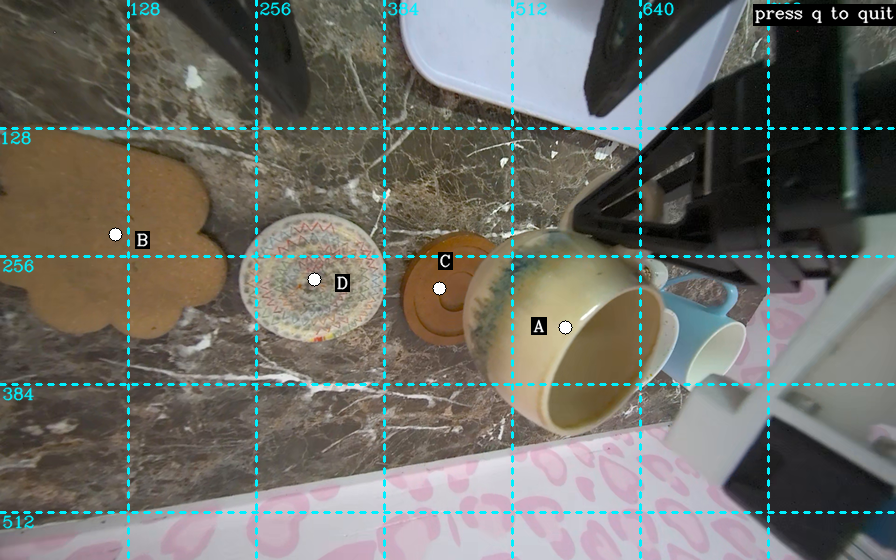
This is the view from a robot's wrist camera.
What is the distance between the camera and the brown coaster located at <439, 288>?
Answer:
29.2 cm
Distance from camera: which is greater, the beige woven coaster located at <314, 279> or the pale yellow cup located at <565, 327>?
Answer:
The beige woven coaster
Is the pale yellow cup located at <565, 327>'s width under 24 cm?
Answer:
Yes
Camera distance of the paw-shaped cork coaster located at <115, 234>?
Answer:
19.3 cm
